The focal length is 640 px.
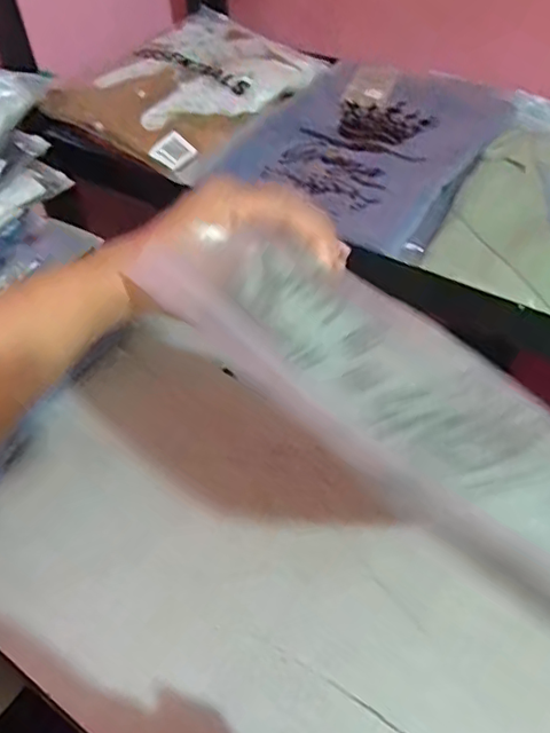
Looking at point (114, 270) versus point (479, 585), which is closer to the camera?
point (114, 270)

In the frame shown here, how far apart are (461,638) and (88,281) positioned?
46.4 centimetres

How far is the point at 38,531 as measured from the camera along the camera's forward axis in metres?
0.662

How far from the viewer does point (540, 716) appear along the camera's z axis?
54.4 centimetres

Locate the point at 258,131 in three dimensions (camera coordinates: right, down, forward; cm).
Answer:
(-2.1, -29.7, 80.7)

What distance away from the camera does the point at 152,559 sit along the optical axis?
667 millimetres

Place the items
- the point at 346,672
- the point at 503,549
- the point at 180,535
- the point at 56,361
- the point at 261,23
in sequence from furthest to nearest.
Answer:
the point at 261,23 → the point at 180,535 → the point at 346,672 → the point at 56,361 → the point at 503,549

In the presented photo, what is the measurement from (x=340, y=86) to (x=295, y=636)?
695 millimetres

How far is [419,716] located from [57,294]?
476 mm

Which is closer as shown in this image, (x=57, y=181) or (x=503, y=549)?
(x=503, y=549)

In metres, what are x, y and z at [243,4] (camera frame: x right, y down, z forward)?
(-0.049, -0.566, 0.998)

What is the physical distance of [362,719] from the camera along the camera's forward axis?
0.559m

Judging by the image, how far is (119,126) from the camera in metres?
0.794

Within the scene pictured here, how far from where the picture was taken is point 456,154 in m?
0.737

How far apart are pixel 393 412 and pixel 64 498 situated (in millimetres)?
531

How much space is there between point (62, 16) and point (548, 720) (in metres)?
1.066

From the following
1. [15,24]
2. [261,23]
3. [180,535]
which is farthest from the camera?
[261,23]

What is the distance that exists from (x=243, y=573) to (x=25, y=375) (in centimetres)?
40.5

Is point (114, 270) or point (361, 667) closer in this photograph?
point (114, 270)

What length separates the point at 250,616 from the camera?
62.8 cm

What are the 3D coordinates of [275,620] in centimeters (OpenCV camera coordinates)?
(0.0, 24.6, 62.4)

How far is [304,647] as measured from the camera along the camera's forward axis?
1.981 ft

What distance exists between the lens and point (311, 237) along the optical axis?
33.3 centimetres
